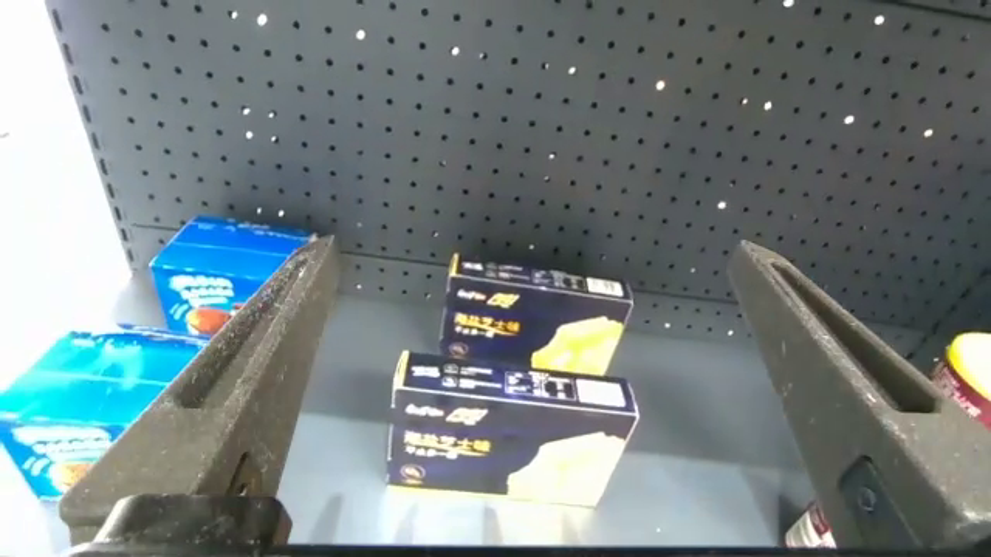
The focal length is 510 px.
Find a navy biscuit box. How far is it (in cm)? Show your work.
Position in the image: (507, 430)
Edges: (390, 417), (624, 445)
Apparent size = sqrt((624 - 390)**2 + (445 - 417)**2) = 236 px
True size ~ 17.7 cm
Distance from the camera = focal length * true size / apparent size = 510 * 17.7 / 236 = 38.2 cm
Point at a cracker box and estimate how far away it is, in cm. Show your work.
Position in the image: (534, 317)
Edges: (445, 303), (621, 332)
Apparent size = sqrt((621 - 445)**2 + (332 - 303)**2) = 178 px
True size ~ 17.8 cm
Distance from the camera = focal length * true size / apparent size = 510 * 17.8 / 178 = 51.0 cm
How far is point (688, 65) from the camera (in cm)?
45.6
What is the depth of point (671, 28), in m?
0.438
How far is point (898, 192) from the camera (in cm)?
52.2
